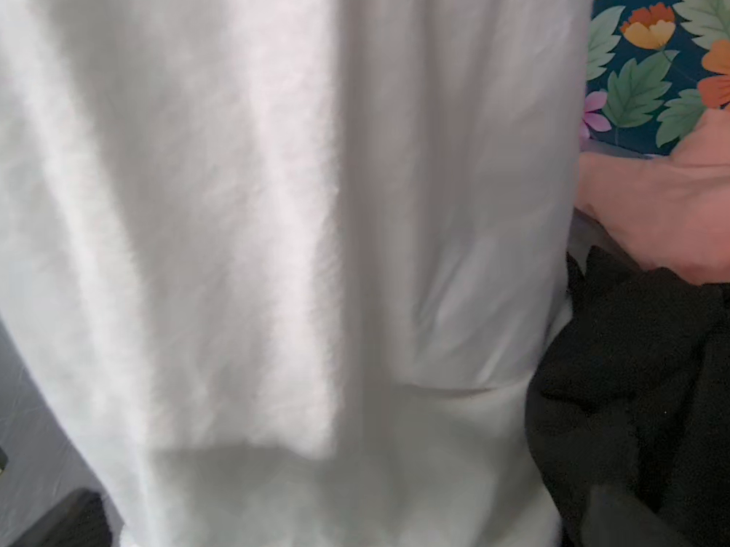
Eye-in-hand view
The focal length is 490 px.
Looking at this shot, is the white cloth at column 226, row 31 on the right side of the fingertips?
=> nope
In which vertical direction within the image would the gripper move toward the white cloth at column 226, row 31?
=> up
